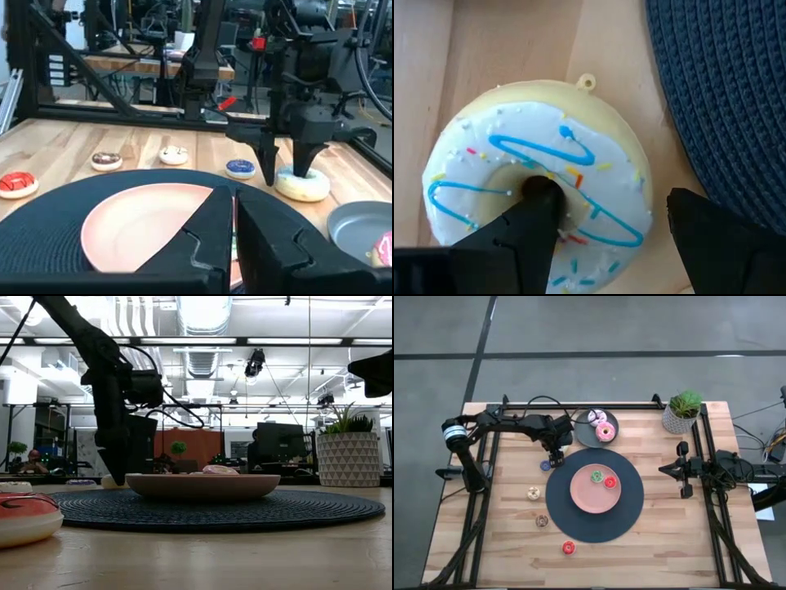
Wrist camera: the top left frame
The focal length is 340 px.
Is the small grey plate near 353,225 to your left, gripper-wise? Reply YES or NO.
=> NO.
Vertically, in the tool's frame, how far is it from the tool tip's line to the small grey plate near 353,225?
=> Down by 19.3 centimetres.
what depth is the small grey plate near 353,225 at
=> 43.9 centimetres.
